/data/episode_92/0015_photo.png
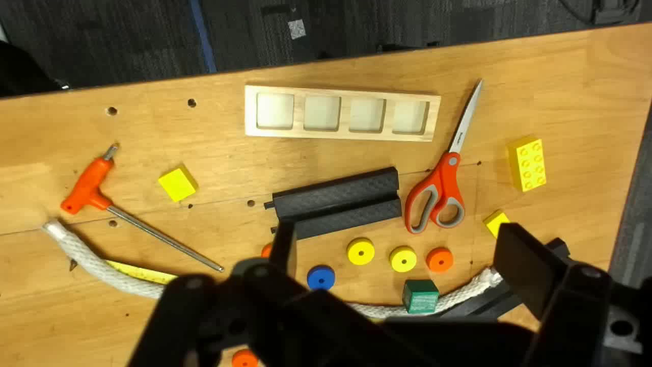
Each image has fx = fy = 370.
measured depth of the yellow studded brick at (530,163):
46cm.
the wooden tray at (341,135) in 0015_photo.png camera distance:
42cm.
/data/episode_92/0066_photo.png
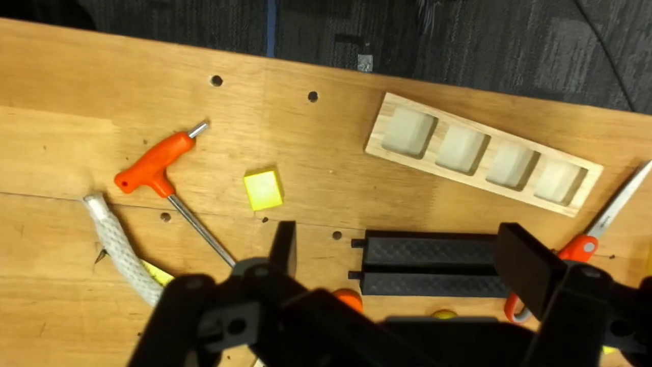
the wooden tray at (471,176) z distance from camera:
33cm.
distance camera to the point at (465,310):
40cm.
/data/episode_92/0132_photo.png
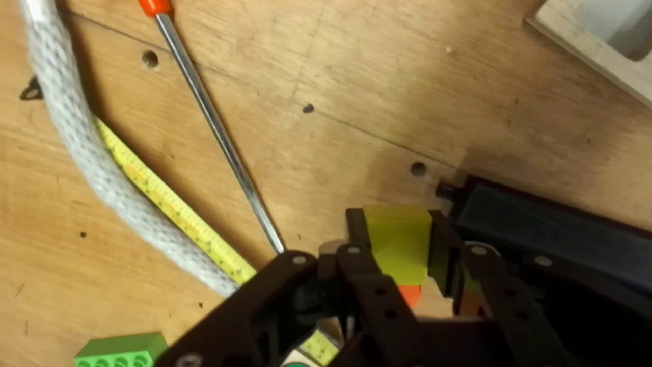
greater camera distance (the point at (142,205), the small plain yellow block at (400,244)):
The point at (142,205).
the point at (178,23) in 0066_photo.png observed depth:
111cm.
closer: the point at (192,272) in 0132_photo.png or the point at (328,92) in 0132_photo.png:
The point at (328,92) in 0132_photo.png.
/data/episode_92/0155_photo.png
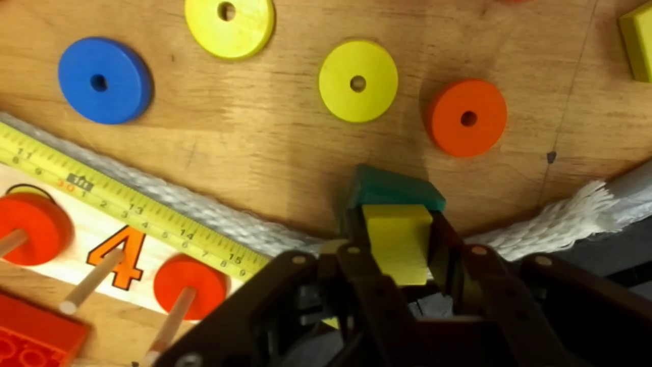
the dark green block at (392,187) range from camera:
17cm.
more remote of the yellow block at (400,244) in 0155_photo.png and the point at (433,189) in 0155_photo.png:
The point at (433,189) in 0155_photo.png.
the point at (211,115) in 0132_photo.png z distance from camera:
20cm.
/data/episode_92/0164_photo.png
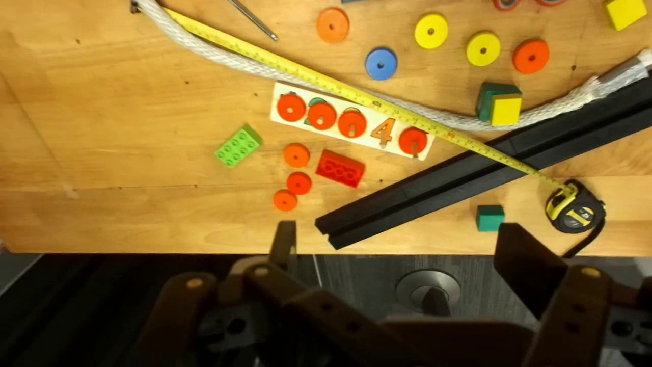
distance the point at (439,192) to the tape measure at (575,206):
17cm.
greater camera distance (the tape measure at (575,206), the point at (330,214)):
The point at (330,214).
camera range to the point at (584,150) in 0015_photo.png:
49cm.
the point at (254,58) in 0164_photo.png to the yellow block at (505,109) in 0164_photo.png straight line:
30cm.
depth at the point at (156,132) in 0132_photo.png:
22cm.
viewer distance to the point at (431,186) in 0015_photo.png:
46cm.
